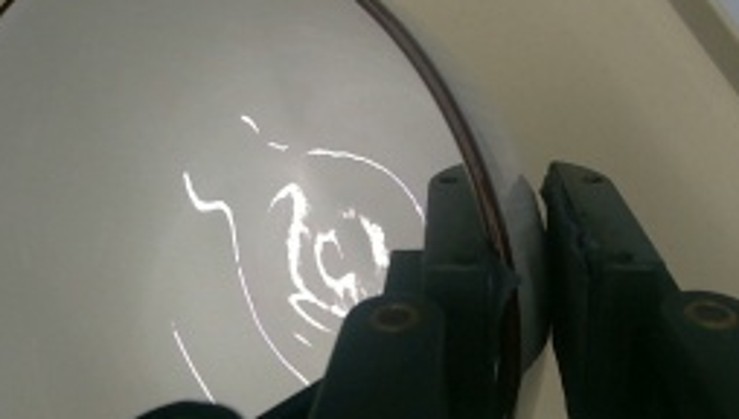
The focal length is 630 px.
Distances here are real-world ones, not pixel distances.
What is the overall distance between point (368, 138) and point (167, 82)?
1.55 inches

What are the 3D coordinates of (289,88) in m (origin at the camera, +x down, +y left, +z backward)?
(-0.024, 0.015, -0.127)

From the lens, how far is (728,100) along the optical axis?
190 mm

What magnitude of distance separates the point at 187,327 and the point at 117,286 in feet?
0.06

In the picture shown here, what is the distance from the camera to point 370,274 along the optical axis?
0.14 metres

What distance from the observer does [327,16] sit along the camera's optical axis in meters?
0.10

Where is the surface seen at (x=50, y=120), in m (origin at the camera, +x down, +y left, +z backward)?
(-0.016, 0.057, -0.124)

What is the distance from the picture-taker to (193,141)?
13.8 centimetres

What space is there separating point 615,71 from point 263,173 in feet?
0.42

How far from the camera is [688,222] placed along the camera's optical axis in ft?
0.63

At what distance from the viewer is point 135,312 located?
148mm

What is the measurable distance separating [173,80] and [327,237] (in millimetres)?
44

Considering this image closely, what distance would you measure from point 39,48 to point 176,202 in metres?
0.04

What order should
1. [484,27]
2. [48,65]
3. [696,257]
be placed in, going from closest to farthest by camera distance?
[48,65] → [696,257] → [484,27]

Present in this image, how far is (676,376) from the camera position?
2.33 inches

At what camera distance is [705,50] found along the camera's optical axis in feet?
0.63

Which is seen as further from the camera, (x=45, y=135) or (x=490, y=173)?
(x=45, y=135)

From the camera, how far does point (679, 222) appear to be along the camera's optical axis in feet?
0.63

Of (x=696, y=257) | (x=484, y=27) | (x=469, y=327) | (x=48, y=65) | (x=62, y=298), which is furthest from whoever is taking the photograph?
(x=484, y=27)

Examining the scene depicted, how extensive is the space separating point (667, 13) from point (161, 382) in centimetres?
18.4

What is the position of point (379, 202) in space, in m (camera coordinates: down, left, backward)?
(-0.002, -0.003, -0.133)

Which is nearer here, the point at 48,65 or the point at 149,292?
the point at 48,65

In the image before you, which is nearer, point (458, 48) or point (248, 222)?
point (248, 222)
